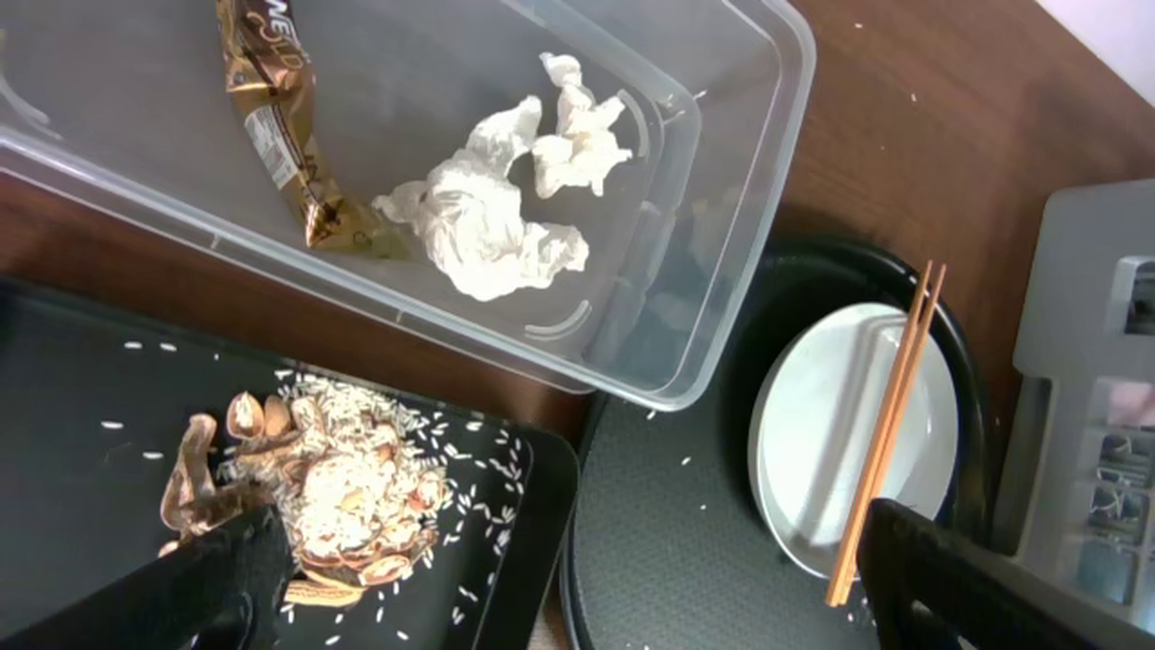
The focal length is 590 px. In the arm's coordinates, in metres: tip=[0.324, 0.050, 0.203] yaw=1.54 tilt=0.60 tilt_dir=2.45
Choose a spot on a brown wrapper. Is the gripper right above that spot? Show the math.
Brown wrapper: pixel (271, 83)
Spot straight below the gripper: (409, 394)
Offset right in the image ≈ -0.061 m
Offset up in the image ≈ 0.131 m
Image right, in the arm's axes = (cos(yaw), sin(yaw)) = (cos(1.54), sin(1.54)) = (0.031, 1.000)
Image up, in the arm's axes = (-sin(yaw), cos(yaw)) = (-1.000, 0.031)
Move = offset right * image right + offset up * image up = -0.061 * (0.031, 1.000) + 0.131 * (-1.000, 0.031) = (-0.133, -0.057) m
New position = tip + move = (0.324, 0.050) + (-0.133, -0.057) = (0.191, -0.007) m
Distance to move = sqrt((-0.133)^2 + (-0.057)^2) = 0.145 m
Lined up (within 0.02 m)? 0.145 >= 0.02, so no
